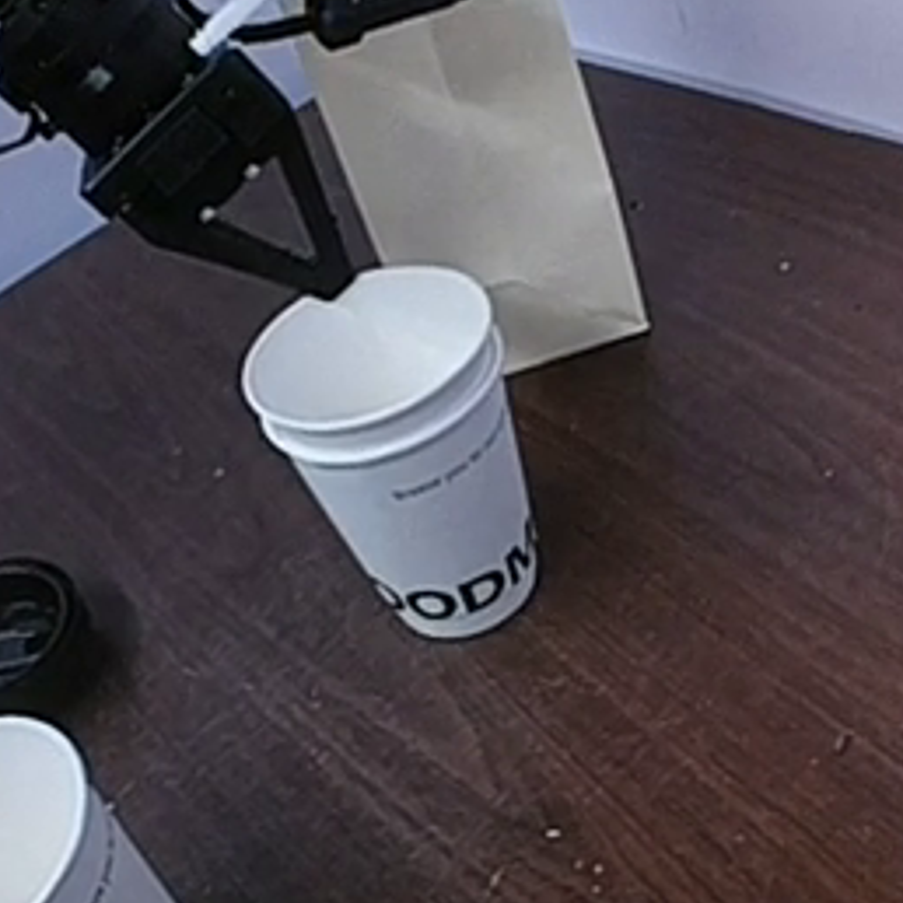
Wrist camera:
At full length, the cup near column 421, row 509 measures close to 14.0 cm.
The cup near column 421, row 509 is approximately 7.4 cm in width.
